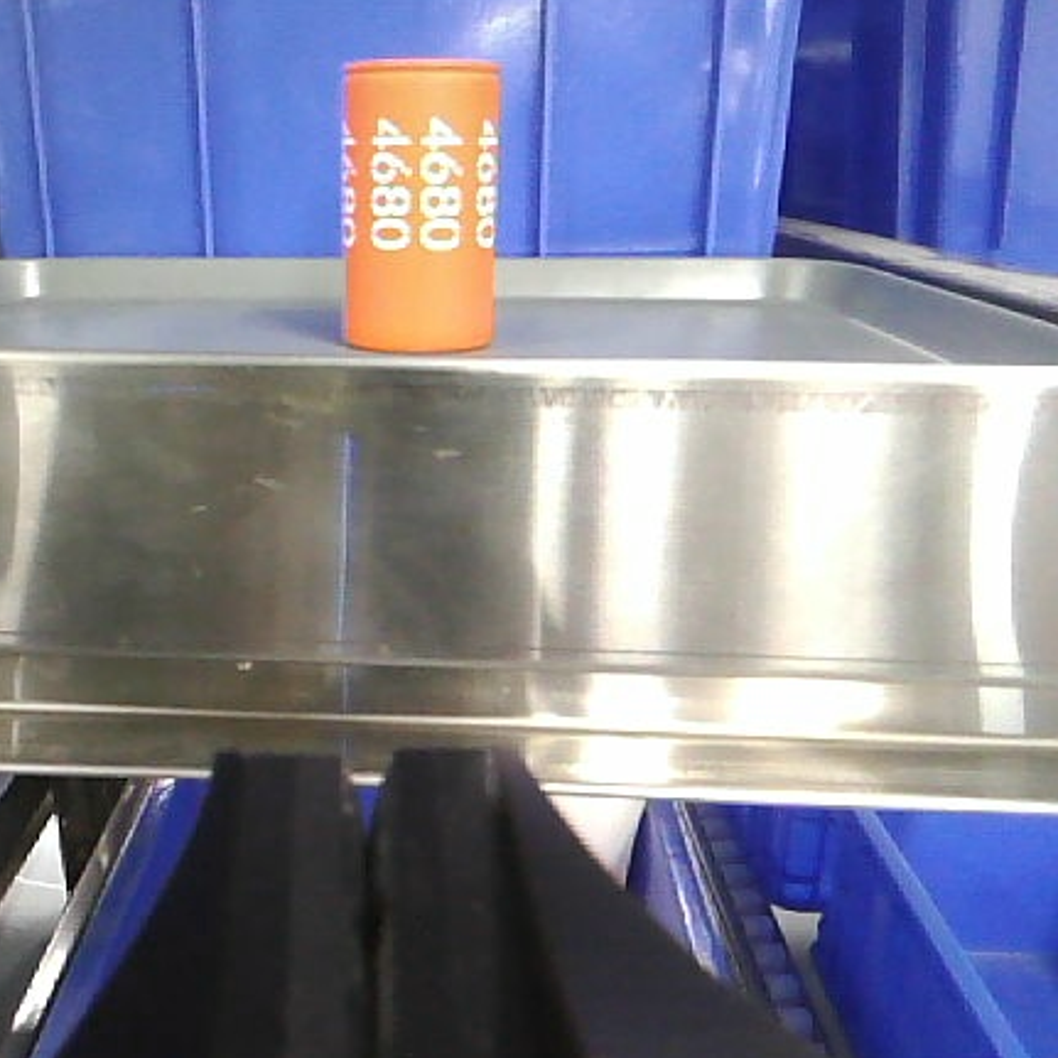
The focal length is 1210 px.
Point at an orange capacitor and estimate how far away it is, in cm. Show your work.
Pixel: (420, 200)
Edges: (347, 206), (497, 206)
Span in the image = 497 - 347 = 150 px
True span ~ 4.4 cm
Distance = focal length * true span / span in the image = 1210 * 4.4 / 150 = 35.5 cm
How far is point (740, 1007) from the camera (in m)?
0.07
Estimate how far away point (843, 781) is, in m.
0.27
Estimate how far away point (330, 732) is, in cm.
27.9
